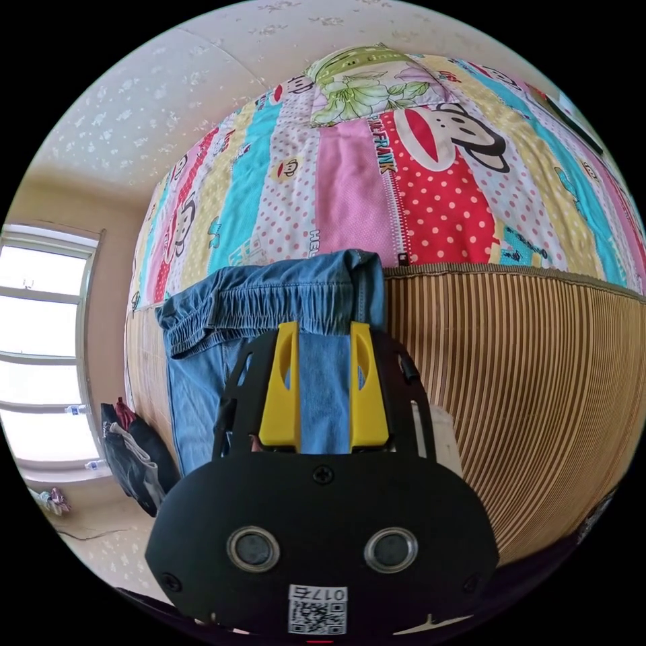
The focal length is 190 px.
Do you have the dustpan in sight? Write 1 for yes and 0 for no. 0
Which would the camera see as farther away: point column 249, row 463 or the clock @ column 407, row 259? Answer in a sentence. I can't answer that: there isn't a clock in the photo.
i need the depth for the elastic waistband @ column 270, row 299
In cm, please. Answer in a sentence. In this image, the depth of the elastic waistband @ column 270, row 299 is roughly 21.2 centimeters.
